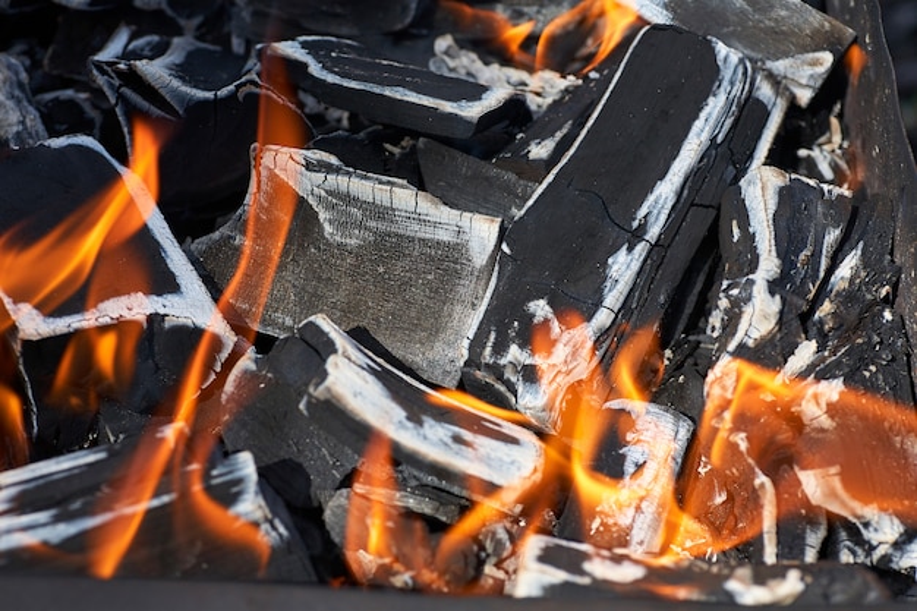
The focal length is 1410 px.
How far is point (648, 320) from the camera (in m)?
0.38
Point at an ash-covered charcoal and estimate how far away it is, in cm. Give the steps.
Location: (607, 211)
Endpoints: (489, 393), (712, 44)
Size in the image = sqrt((712 - 489)^2 + (393 - 44)^2) = 414 px
True size: about 11.4 cm
Depth = focal length * true size / size in the image = 1410 * 11.4 / 414 = 38.8 cm
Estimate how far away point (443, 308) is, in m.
0.39
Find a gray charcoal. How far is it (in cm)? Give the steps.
Location: (686, 579)
Endpoints: (519, 567), (888, 594)
Size in the image = sqrt((888 - 519)^2 + (594 - 567)^2) = 370 px
True size: about 8.2 cm
Depth = focal length * true size / size in the image = 1410 * 8.2 / 370 = 31.2 cm
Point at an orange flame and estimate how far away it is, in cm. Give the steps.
Location: (201, 358)
Endpoints: (113, 573), (280, 63)
Size in the image = sqrt((280 - 113)^2 + (573 - 63)^2) = 537 px
True size: about 14.3 cm
Depth = focal length * true size / size in the image = 1410 * 14.3 / 537 = 37.5 cm
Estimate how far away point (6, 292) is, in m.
0.36
